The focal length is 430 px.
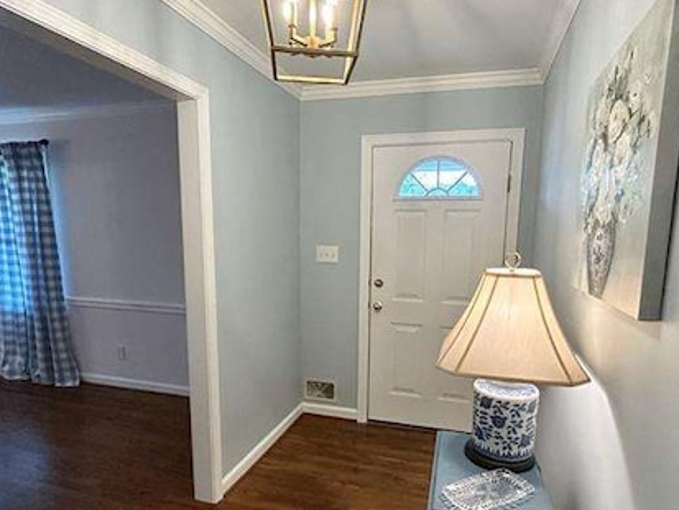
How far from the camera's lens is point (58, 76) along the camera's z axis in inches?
113

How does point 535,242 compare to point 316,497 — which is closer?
point 316,497

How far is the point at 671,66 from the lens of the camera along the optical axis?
765 mm

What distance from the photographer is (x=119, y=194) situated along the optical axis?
3.74 m

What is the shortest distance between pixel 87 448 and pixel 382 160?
269 centimetres

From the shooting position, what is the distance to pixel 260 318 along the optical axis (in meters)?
2.60

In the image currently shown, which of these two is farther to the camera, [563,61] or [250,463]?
[250,463]

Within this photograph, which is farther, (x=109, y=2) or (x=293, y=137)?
(x=293, y=137)

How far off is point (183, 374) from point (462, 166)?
2833mm

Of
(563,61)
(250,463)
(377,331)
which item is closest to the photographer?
(563,61)

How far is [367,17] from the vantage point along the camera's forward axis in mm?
2084

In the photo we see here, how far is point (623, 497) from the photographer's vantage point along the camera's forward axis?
34.4 inches

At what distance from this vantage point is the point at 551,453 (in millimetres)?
1628

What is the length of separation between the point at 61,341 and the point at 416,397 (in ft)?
10.3

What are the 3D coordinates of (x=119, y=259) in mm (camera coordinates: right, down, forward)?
(-1899, 64, 3804)

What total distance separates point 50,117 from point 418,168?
3.16m

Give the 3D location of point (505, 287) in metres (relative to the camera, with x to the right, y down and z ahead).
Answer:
(0.47, 0.10, 1.18)

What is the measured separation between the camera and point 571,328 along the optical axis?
1.53m

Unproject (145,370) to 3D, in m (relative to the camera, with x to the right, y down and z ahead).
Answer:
(-1.72, 1.06, 3.79)

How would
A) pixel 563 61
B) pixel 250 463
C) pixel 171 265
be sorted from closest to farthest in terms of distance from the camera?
pixel 563 61 < pixel 250 463 < pixel 171 265

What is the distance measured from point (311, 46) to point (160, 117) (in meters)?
2.87

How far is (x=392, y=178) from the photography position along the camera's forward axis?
9.58 feet

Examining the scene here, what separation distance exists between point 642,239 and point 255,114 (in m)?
2.16
